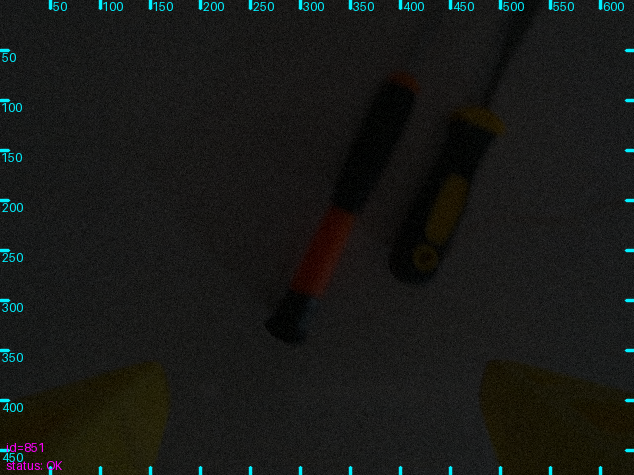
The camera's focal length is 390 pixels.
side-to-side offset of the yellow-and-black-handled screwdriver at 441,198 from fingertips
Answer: right: 4 centimetres
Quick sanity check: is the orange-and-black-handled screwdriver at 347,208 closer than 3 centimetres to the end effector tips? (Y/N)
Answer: N
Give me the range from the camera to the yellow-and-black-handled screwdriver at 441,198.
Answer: 12 centimetres
